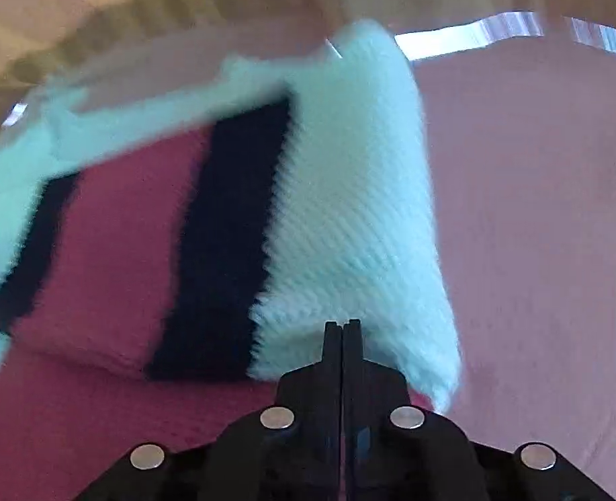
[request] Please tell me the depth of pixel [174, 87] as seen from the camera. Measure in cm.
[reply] 34.9 cm
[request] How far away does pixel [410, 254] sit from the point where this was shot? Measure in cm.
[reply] 13.5 cm
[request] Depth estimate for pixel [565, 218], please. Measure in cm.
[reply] 16.9 cm
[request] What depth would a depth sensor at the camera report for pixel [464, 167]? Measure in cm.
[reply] 20.5 cm
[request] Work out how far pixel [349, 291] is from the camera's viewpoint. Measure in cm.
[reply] 13.5 cm
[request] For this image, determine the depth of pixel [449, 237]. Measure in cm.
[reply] 18.4 cm
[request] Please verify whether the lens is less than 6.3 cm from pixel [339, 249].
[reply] no
